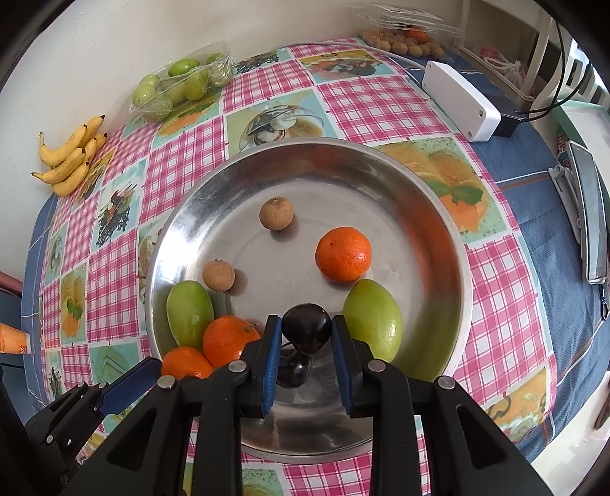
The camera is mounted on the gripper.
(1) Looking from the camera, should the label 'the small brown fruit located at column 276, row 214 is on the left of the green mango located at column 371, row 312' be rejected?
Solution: No
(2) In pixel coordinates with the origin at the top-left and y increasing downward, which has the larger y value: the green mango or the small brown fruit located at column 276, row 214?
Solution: The green mango
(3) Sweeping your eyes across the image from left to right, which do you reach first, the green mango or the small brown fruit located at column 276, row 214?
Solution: The small brown fruit
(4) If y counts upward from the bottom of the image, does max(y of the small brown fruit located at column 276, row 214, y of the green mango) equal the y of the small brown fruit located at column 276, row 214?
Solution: Yes
